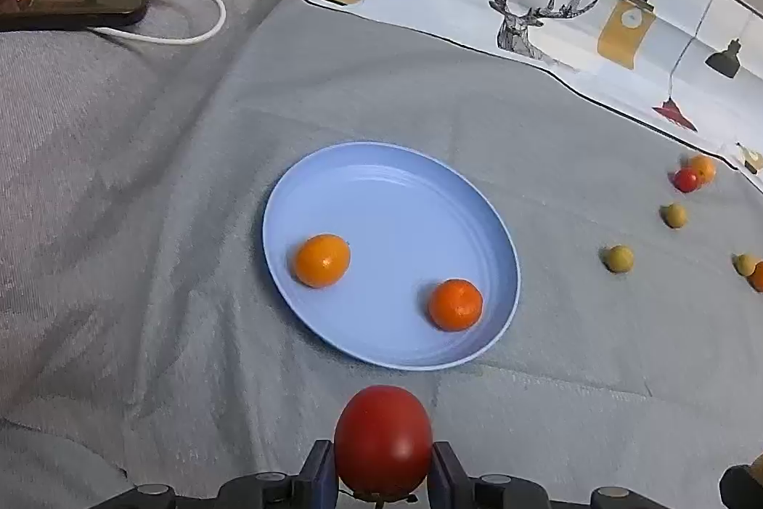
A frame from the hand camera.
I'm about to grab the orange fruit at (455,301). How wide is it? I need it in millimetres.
38
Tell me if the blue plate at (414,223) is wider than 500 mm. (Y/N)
N
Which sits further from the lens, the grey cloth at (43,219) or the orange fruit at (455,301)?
orange fruit
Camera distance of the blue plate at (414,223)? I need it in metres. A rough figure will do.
0.41
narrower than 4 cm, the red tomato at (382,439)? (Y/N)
Y
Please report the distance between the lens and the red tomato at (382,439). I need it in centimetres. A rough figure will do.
13
